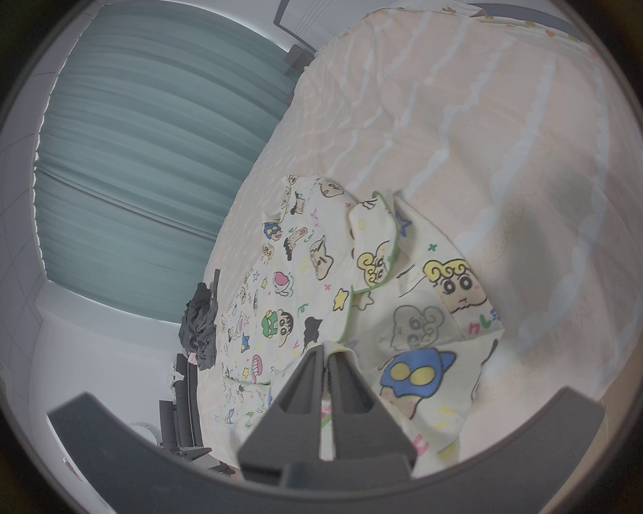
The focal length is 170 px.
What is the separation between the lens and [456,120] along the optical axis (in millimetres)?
112

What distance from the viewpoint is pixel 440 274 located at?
0.364 feet

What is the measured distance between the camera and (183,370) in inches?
63.21

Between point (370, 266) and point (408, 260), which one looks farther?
point (370, 266)

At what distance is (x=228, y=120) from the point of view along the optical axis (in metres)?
1.025

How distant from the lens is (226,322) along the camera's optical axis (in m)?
0.486

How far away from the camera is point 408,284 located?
12.7 cm

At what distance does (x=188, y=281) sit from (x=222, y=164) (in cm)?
138.9

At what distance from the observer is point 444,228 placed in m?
0.123

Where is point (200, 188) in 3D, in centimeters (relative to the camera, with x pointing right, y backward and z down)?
(-103.9, -125.4, -58.9)

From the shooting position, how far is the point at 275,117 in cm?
115.5

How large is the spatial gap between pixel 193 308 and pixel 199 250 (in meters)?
1.086

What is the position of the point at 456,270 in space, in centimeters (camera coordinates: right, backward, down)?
(9.8, -10.5, 1.0)

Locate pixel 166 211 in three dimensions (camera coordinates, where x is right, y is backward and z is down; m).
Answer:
(-1.400, -1.215, -0.411)

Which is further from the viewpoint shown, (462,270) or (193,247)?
(193,247)

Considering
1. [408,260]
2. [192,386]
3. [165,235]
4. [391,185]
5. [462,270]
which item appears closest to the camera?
[462,270]

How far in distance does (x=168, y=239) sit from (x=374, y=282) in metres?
1.964

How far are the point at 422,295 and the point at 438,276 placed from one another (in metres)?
0.018

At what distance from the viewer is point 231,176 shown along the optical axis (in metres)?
1.309

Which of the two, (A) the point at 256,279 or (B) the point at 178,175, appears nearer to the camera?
(A) the point at 256,279

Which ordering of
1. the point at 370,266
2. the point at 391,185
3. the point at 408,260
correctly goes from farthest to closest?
1. the point at 391,185
2. the point at 370,266
3. the point at 408,260

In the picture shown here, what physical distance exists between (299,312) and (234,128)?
1.533 meters

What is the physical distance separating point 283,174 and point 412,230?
16.84 inches
